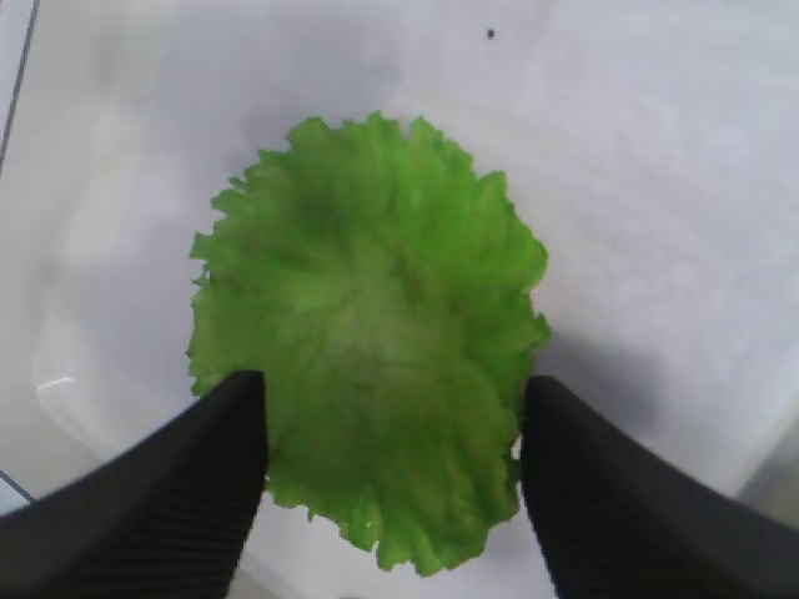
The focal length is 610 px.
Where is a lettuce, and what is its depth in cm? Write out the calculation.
Location: (372, 268)
Edges: (330, 518), (400, 125)
Apparent size = sqrt((400 - 330)^2 + (518 - 125)^2) = 399 px
True size: about 9.9 cm
Depth = focal length * true size / apparent size = 610 * 9.9 / 399 = 15.1 cm
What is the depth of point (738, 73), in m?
0.14
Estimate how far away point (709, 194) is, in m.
0.14
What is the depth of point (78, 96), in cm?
20.4
